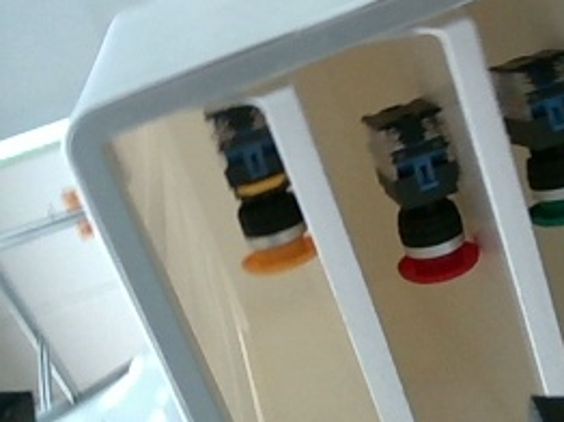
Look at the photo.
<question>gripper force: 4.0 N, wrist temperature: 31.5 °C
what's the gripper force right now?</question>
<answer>the gripper force is 4.0 N.</answer>
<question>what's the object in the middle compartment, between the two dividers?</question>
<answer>a red push button switch</answer>
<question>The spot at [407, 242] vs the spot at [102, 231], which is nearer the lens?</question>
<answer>The spot at [102, 231].</answer>
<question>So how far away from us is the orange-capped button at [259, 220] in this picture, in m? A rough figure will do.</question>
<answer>0.37 meters.</answer>
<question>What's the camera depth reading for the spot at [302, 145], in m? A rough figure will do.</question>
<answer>0.28 meters.</answer>
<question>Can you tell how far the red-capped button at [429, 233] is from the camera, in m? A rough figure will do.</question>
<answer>0.37 meters.</answer>
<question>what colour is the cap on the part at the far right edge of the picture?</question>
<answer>it's green.</answer>
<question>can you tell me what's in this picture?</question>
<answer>a tilted view of a whitish holder with dividers, with push button switches with orange, red and green caps in its sections.</answer>
